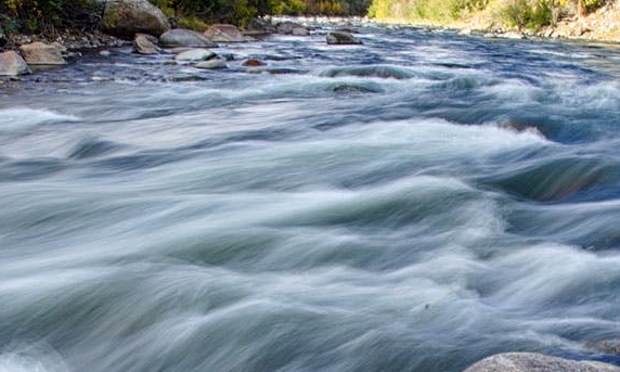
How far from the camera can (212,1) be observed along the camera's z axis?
130ft

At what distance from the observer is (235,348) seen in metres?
5.20

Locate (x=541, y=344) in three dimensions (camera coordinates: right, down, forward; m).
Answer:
(1.63, 1.11, 4.86)

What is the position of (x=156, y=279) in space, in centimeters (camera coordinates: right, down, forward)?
(-132, 81, 634)

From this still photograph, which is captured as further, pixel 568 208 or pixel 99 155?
pixel 99 155

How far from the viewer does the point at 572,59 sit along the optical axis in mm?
25651

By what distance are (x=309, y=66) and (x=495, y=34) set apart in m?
25.6

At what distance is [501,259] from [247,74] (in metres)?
14.7

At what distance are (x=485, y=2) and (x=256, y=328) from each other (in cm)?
6335

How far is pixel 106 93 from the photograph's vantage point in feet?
54.7

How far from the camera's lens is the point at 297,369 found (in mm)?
4905

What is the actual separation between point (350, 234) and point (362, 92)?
396 inches

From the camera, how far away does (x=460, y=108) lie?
1426 centimetres

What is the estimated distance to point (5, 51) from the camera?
2112cm

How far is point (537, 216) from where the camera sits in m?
7.89

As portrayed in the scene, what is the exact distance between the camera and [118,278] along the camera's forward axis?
6425 millimetres

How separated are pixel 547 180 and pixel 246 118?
6.63 metres

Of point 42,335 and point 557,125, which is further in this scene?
point 557,125

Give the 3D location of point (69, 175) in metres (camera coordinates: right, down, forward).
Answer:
(-3.32, -0.16, 10.26)

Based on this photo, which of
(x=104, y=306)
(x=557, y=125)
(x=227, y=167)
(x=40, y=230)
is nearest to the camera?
(x=104, y=306)

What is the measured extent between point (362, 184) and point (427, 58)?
17.0 metres

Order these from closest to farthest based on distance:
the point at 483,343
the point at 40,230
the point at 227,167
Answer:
the point at 483,343
the point at 40,230
the point at 227,167

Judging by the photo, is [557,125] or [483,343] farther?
[557,125]
